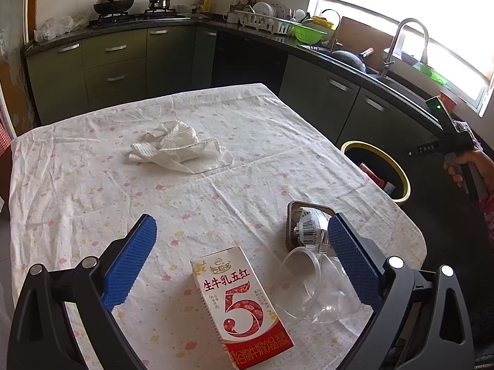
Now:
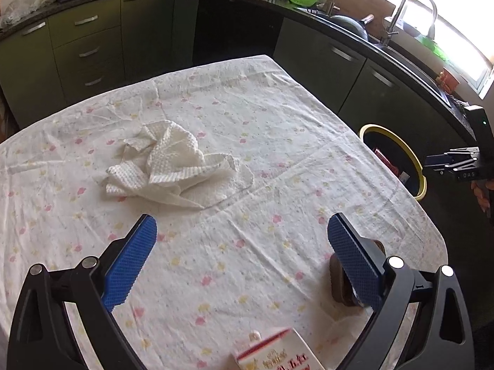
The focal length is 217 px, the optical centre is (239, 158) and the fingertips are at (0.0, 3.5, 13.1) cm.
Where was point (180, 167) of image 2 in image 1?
[182, 146]
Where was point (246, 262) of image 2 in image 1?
[218, 209]
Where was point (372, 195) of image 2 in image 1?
[337, 184]
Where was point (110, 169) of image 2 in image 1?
[134, 145]
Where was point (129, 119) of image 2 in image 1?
[151, 119]
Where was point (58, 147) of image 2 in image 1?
[96, 130]
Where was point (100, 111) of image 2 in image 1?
[130, 111]
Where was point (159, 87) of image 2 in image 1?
[174, 100]
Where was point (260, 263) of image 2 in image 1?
[228, 211]
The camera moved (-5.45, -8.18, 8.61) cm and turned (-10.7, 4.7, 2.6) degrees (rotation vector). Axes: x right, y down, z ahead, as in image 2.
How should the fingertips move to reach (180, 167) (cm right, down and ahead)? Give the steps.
In image 1: (182, 146)
Lens distortion: small
With the camera's turn undone = (182, 146) rotated by (10.7, -4.7, -2.6) degrees = (159, 107)
Shift in y = 107 − 167 = -60 px
Pixels from centre = 107 − 158 = -51 px
Depth = (focal length × move down − pixels from centre × move ahead) ÷ shift = (217 × (-8.18) − (-51) × 8.61) ÷ (-60) = (-1775.06 − (-439.11)) ÷ (-60) = -1335.95 ÷ (-60) = 22.3 cm
Right of the camera = (x − centre x) × depth ÷ focal length = (180 − 239) × 22.3 ÷ 217 = -6.1 cm
Down from the camera = (y − centre y) × depth ÷ focal length = (167 − 158) × 22.3 ÷ 217 = 0.9 cm
From the fingertips = (right, down, depth) − fingertips = (-6.1, 0.9, 22.3) − (0.0, 3.5, 13.1) = (-6.1, -2.6, 9.2) cm
Is that point where the fingertips would close? no
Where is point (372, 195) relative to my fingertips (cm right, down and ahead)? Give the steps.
In image 1: (337, 184)
Lens distortion: too large to triangulate
Depth by eye ≈ 26.9 cm
Right of the camera ≈ 19.4 cm
Down from the camera ≈ 5.3 cm
From the fingertips = (right, down, depth) − fingertips = (19.4, 5.3, 26.9) − (0.0, 3.5, 13.1) = (19.4, 1.8, 13.8) cm
Is that point where the fingertips would close? no
